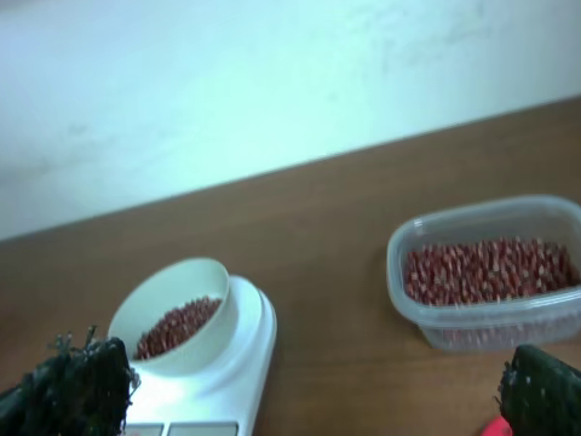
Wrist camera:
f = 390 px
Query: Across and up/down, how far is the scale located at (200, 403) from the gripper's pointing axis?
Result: Left: 107 millimeters, then down: 218 millimeters
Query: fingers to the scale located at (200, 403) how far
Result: ~297 millimeters
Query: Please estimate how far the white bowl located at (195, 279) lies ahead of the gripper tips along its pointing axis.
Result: ~272 millimeters
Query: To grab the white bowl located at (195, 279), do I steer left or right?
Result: Left
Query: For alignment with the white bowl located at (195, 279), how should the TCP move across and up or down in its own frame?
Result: Left: 134 millimeters, then down: 157 millimeters
